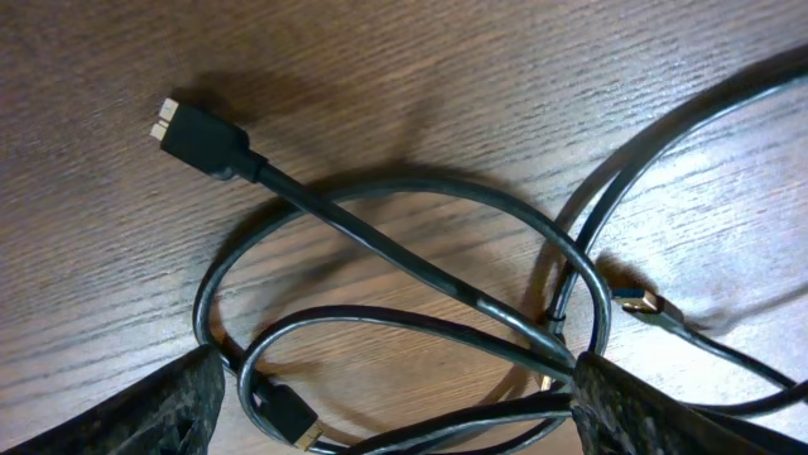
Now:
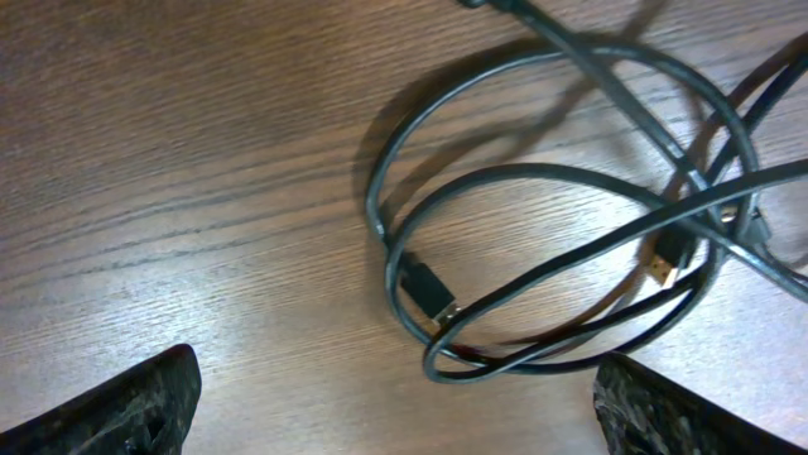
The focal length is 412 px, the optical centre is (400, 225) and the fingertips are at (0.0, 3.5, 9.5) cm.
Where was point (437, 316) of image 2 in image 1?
[300, 441]
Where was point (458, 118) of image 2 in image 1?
[272, 257]
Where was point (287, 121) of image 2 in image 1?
[96, 278]
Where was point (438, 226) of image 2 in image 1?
[288, 350]
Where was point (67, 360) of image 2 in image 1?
out of view
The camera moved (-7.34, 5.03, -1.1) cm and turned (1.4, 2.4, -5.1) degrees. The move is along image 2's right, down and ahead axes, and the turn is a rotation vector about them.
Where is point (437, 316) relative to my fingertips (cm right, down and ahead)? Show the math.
In image 1: (300, 441)
Lens distortion: small
Without the rotation = (300, 441) rotated by (-1.4, -2.4, 5.1) degrees = (260, 446)
Shift in x = 260 − 437 = -177 px
Pixels from centre = 260 − 400 = -140 px
Depth = (focal length × move right − pixels from centre × move ahead) ÷ shift = (412 × (-7.34) − (-140) × (-1.1)) ÷ (-177) = (-3024.08 − 154) ÷ (-177) = -3178.08 ÷ (-177) = 18.0 cm
Right of the camera = (x − centre x) × depth ÷ focal length = (437 − 400) × 18.0 ÷ 412 = 1.6 cm
Down from the camera = (y − centre y) × depth ÷ focal length = (316 − 225) × 18.0 ÷ 412 = 4.0 cm
Offset = (right, down, depth) − fingertips = (1.6, 4.0, 18.0) − (0.0, 3.5, 9.5) = (1.6, 0.5, 8.5) cm
Between the fingers? no
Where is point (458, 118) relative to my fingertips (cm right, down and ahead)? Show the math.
In image 1: (272, 257)
Lens distortion: small
Without the rotation = (272, 257) rotated by (-1.4, -2.4, 5.1) degrees = (250, 255)
Shift in x = 250 − 458 = -208 px
Pixels from centre = 250 − 400 = -150 px
Depth = (focal length × move right − pixels from centre × move ahead) ÷ shift = (412 × (-7.34) − (-150) × (-1.1)) ÷ (-208) = (-3024.08 − 165) ÷ (-208) = -3189.08 ÷ (-208) = 15.3 cm
Right of the camera = (x − centre x) × depth ÷ focal length = (458 − 400) × 15.3 ÷ 412 = 2.2 cm
Down from the camera = (y − centre y) × depth ÷ focal length = (118 − 225) × 15.3 ÷ 412 = -4.0 cm
Offset = (right, down, depth) − fingertips = (2.2, -4.0, 15.3) − (0.0, 3.5, 9.5) = (2.2, -7.5, 5.8) cm
Between the fingers? no
